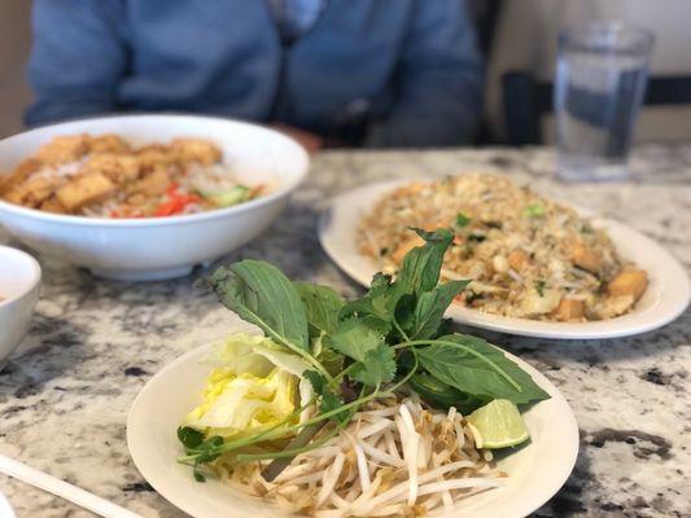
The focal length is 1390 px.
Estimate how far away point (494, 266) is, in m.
0.840
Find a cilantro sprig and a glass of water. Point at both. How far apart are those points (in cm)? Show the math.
Cilantro sprig: pixel (359, 351), depth: about 66.8 cm
Glass of water: pixel (599, 97), depth: about 109.3 cm
Offset across the image: about 25.9 cm
Depth offset = 109.3 - 66.8 = 42.5 cm
Total distance = sqrt(offset across the image^2 + depth offset^2) = sqrt(25.9^2 + 42.5^2) = 49.8 cm
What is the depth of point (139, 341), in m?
0.806
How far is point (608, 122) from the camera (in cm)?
110.0
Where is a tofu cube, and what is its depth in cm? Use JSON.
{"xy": [84, 191], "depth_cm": 86.2}
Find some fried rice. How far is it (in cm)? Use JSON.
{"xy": [507, 249], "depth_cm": 85.3}
